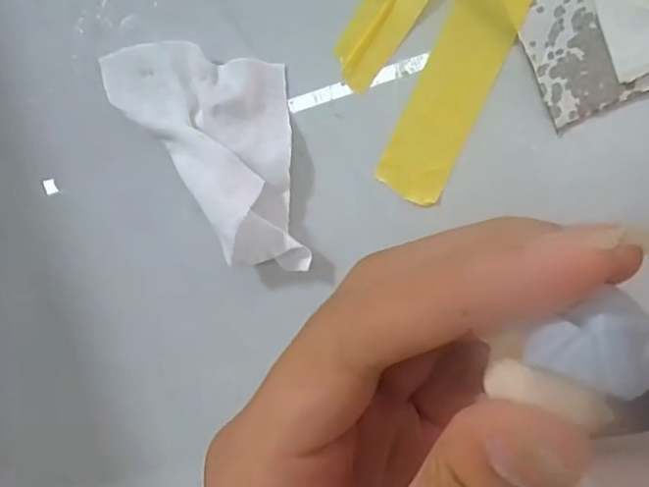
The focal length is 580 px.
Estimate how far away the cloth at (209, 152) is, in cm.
16.1
